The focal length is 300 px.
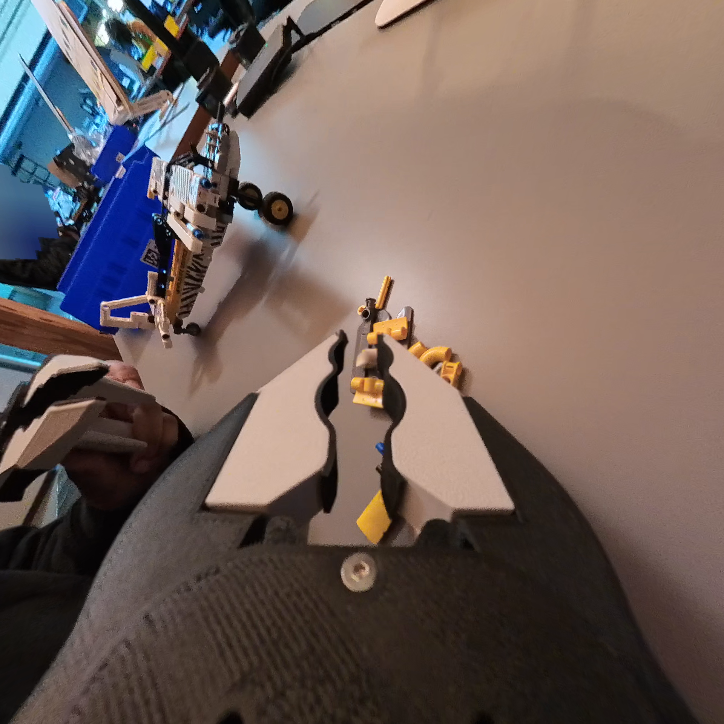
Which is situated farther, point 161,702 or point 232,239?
point 232,239

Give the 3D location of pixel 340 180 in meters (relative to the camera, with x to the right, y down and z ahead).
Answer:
(-0.020, -0.170, 0.284)

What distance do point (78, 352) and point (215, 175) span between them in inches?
76.90

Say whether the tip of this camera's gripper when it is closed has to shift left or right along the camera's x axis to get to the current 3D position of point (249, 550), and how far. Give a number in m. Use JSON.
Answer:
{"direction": "left", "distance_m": 0.020}

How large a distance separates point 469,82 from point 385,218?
0.112 meters

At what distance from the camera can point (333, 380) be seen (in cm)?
10.3

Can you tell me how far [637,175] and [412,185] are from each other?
0.130 m

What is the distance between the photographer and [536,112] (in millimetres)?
177

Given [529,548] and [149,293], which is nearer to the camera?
[529,548]

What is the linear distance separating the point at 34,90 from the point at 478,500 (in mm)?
7047

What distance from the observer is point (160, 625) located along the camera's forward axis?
4.4 cm

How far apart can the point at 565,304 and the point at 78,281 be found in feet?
1.971

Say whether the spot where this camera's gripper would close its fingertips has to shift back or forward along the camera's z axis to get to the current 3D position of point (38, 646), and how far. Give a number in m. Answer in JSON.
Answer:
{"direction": "forward", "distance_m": 0.072}

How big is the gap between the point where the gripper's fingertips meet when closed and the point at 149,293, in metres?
0.283

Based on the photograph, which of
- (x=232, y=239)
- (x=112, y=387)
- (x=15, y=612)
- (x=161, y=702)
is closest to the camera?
(x=161, y=702)

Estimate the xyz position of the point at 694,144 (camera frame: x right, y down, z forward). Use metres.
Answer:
(0.136, -0.089, 0.124)

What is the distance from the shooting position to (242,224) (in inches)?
15.56

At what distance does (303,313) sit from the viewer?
253mm

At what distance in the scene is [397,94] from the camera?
0.271m

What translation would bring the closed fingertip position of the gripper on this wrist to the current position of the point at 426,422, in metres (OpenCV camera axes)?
(0.018, 0.031, -0.069)

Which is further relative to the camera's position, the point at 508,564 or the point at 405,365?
the point at 405,365

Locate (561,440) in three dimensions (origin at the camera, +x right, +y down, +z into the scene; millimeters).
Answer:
(79, 31, 121)

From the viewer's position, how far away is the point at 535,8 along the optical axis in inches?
7.96

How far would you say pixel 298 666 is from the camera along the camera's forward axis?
4.0 centimetres

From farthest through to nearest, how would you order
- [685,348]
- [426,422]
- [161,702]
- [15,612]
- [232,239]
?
[232,239] > [15,612] > [685,348] > [426,422] > [161,702]

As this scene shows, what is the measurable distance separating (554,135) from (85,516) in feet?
1.527

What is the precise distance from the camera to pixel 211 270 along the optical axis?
410 mm
